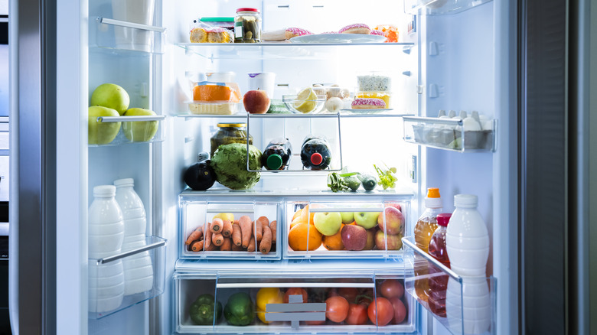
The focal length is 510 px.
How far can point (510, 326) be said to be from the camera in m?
1.17

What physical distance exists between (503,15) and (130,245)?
1.18 m

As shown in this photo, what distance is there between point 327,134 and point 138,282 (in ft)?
3.08

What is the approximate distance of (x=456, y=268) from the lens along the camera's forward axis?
1302 millimetres

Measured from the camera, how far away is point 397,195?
197cm

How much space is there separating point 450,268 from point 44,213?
104 cm

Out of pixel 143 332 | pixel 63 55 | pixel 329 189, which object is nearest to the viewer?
pixel 63 55

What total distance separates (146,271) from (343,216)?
0.79m

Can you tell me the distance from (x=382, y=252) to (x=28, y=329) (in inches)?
48.4

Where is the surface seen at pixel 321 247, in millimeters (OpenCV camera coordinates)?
(93, 320, 2031)

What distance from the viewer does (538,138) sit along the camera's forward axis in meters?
1.10

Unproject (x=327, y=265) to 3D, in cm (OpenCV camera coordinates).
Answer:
(11, 38, 196)

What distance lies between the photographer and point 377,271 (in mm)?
1921

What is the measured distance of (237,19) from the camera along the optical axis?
2.02 metres

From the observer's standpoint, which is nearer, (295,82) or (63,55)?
(63,55)

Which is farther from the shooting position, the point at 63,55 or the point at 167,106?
the point at 167,106

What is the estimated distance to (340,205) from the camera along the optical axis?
2.00 m

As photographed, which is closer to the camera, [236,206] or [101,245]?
[101,245]

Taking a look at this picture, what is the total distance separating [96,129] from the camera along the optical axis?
52.6 inches

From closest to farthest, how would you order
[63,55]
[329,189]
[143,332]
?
[63,55] → [143,332] → [329,189]

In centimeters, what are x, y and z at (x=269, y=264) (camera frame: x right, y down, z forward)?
(-11, 38, 199)

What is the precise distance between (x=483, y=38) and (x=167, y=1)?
1.12 meters

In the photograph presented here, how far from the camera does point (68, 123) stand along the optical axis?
1.23 meters
